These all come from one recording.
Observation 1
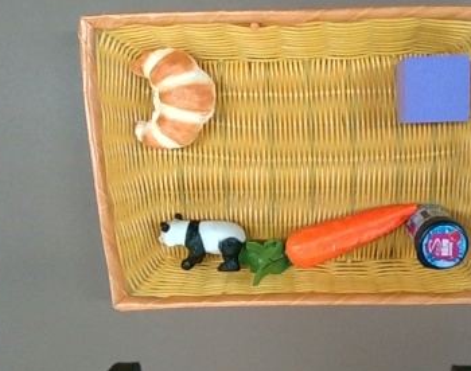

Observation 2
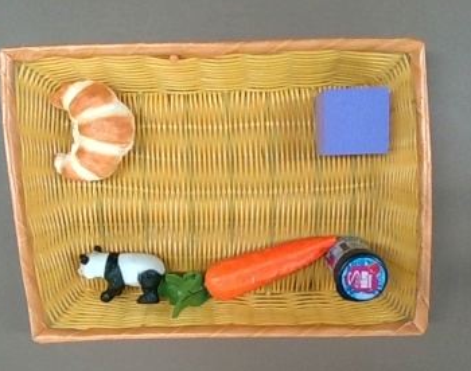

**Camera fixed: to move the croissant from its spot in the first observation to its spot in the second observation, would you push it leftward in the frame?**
Yes.

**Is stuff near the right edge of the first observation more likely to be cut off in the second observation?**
No.

